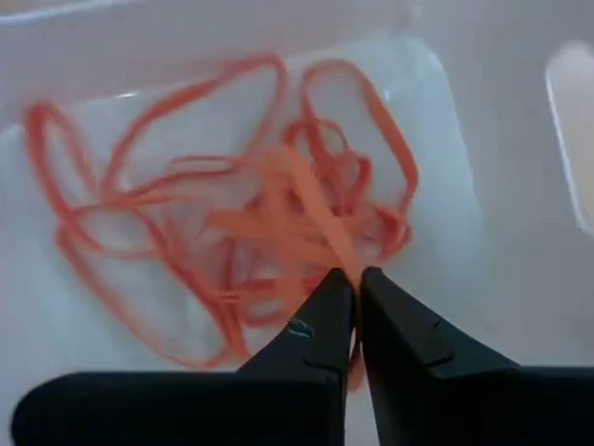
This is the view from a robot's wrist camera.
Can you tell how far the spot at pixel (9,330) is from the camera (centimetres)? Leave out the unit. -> 15.2
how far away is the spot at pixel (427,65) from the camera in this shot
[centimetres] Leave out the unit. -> 16.8
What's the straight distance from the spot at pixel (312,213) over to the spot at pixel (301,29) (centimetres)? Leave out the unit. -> 7.6
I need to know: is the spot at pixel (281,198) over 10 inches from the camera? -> No.
